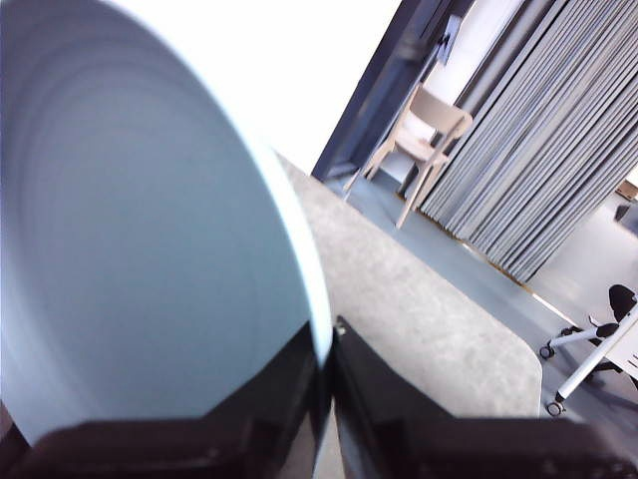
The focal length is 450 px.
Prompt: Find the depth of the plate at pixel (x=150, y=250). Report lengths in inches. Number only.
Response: 6.3

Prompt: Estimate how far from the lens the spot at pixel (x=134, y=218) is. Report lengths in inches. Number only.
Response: 6.2

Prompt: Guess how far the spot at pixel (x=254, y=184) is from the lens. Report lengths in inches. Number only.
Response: 5.2

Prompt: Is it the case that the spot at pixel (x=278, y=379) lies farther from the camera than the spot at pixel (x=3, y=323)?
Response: No

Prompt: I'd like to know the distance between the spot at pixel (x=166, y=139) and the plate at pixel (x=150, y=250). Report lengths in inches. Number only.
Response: 1.6

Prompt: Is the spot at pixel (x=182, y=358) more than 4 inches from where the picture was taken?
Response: Yes

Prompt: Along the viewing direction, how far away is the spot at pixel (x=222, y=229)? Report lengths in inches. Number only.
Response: 5.6

